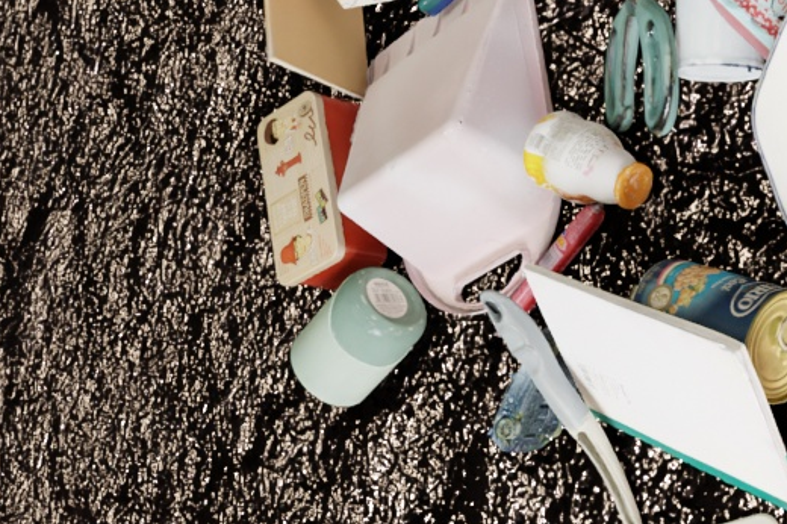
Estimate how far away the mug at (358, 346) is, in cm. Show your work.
Edges: (408, 280), (308, 393)
Real span ≈ 13.3 cm
Span in pixels = √((408 − 308)² + (393 − 280)²) = 151 px
Focal length ≈ 1390 px
Distance from the camera = focal length × real span / span in pixels = 1390 × 13.3 / 151 = 122.4 cm
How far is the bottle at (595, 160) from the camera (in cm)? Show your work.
Edges: (526, 138), (652, 189)
Real span ≈ 10.2 cm
Span in pixels = √((652 − 526)² + (189 − 138)²) = 136 px
Distance from the camera = focal length × real span / span in pixels = 1390 × 10.2 / 136 = 104.2 cm
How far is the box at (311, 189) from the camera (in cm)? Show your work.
Edges: (298, 96), (337, 287)
Real span ≈ 17.9 cm
Span in pixels = √((337 − 298)² + (287 − 96)²) = 195 px
Distance from the camera = focal length × real span / span in pixels = 1390 × 17.9 / 195 = 127.6 cm
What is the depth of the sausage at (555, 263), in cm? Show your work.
Edges: (597, 204), (516, 303)
Real span ≈ 10.2 cm
Span in pixels = √((597 − 516)² + (303 − 204)²) = 128 px
Distance from the camera = focal length × real span / span in pixels = 1390 × 10.2 / 128 = 110.8 cm
